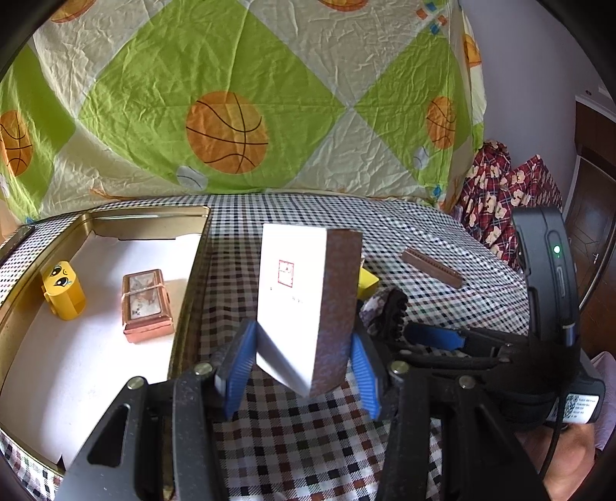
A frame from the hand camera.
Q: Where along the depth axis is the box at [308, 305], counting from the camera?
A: 0.089 m
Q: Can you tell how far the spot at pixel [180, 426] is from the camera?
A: 0.047 m
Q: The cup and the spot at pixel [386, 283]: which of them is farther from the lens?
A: No cup in view
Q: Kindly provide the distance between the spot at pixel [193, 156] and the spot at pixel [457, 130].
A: 0.730 m
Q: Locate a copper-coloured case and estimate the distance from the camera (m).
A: [146, 305], 0.157 m
